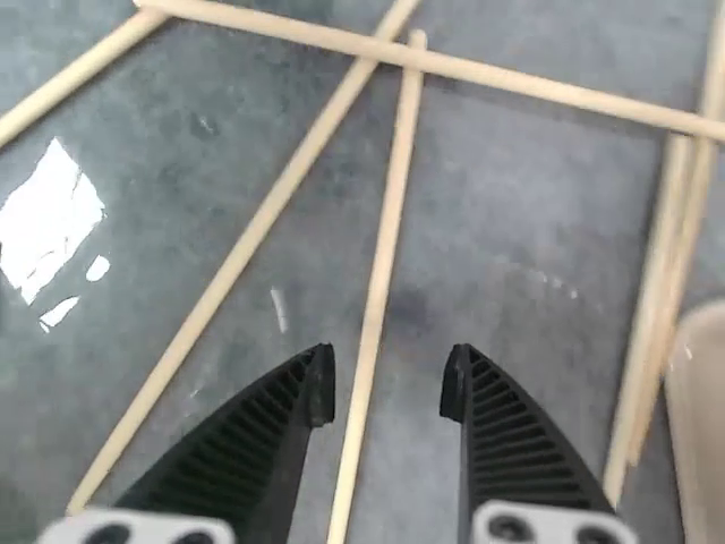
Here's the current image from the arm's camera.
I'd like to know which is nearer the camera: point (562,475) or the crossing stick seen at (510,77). I'd say point (562,475).
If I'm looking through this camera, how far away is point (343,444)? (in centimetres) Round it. Close to 17 cm.
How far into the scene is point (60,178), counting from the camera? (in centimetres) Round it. Its depth is about 16 cm.
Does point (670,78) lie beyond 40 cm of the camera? no
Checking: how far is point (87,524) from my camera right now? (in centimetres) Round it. Close to 7 cm.
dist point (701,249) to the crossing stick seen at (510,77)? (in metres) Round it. I'd say 0.09 m.
